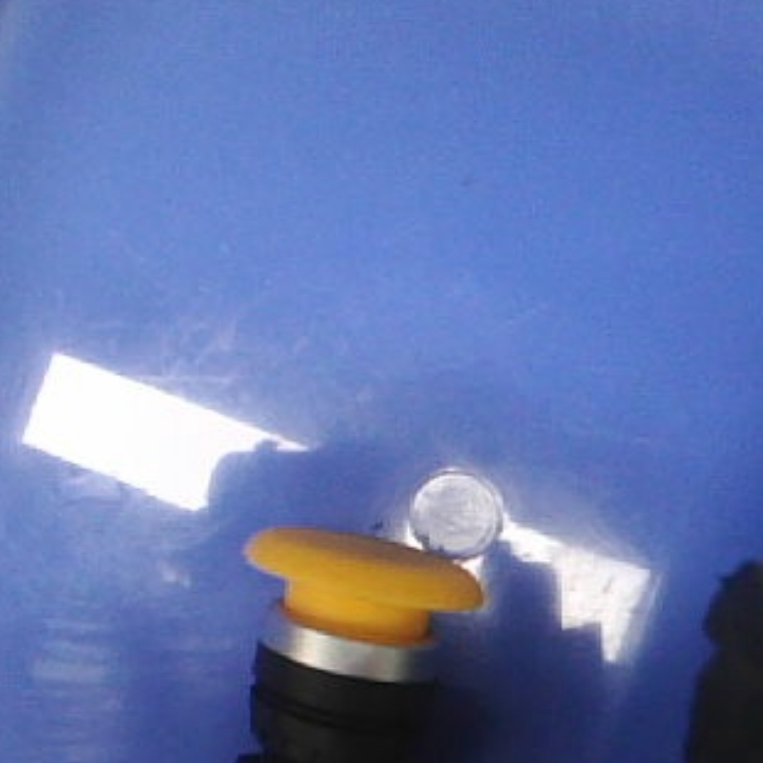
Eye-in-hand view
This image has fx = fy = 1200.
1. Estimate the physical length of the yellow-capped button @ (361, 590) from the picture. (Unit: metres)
~0.034 m
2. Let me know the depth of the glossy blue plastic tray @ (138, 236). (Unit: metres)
~0.224 m
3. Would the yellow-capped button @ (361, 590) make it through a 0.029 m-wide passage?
yes
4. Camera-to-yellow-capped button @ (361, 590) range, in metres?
~0.184 m
